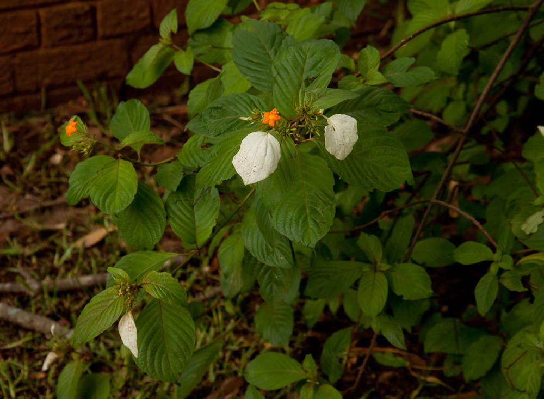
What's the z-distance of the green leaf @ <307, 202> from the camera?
89.0cm
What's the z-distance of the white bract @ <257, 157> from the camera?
82.6cm
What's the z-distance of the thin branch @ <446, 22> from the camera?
114.0cm
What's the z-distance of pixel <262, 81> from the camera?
98.6cm
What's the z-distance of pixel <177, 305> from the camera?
97.9cm
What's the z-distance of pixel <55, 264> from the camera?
156.3cm
